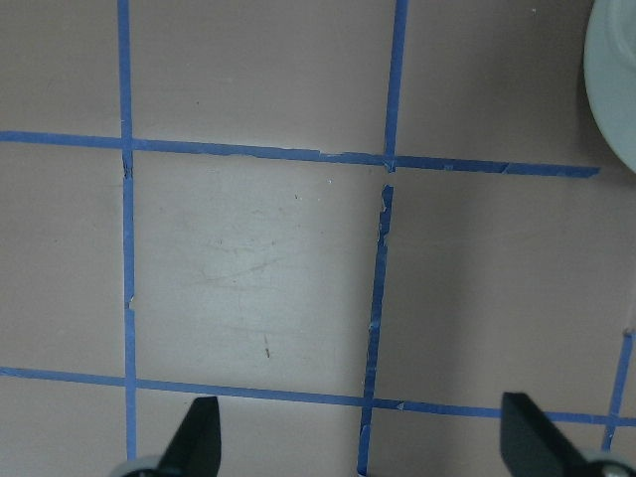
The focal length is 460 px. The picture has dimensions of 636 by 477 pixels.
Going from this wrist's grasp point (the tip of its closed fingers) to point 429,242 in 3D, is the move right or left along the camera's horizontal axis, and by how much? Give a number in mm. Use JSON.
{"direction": "right", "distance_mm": 85}

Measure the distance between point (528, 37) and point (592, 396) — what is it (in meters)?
0.335

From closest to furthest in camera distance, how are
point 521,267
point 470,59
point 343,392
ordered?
point 470,59, point 521,267, point 343,392

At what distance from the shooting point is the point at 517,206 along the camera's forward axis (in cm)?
40.5

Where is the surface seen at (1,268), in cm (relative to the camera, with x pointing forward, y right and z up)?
(43.9, -30.8, -3.0)

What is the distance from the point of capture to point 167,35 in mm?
389

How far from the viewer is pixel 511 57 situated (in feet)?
1.250

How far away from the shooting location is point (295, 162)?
406 millimetres

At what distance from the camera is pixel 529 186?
0.401m

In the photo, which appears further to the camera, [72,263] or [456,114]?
[72,263]

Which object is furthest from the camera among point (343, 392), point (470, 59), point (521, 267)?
point (343, 392)

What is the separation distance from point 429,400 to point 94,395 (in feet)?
1.096

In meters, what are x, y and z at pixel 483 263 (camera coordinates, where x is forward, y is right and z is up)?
(0.417, 0.146, -0.024)

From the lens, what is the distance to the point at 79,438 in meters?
0.473

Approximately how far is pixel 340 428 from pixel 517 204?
0.897 feet

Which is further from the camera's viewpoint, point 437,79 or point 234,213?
point 234,213

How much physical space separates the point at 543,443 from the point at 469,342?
0.330 m

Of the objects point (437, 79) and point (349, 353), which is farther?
point (349, 353)

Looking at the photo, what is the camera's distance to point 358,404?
45.1cm

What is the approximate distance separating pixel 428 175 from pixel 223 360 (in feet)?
0.859

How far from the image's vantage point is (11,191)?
1.388 ft

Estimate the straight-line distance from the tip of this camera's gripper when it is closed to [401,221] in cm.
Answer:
26.9

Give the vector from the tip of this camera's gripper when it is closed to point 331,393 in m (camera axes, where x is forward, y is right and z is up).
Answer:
(0.290, -0.003, -0.094)

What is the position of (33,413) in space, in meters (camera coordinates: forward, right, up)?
(0.470, -0.297, -0.181)

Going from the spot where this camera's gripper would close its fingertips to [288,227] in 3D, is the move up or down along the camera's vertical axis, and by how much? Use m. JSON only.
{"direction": "up", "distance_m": 0.068}

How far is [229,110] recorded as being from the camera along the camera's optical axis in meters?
0.400

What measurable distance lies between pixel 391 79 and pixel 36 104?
31.3 cm
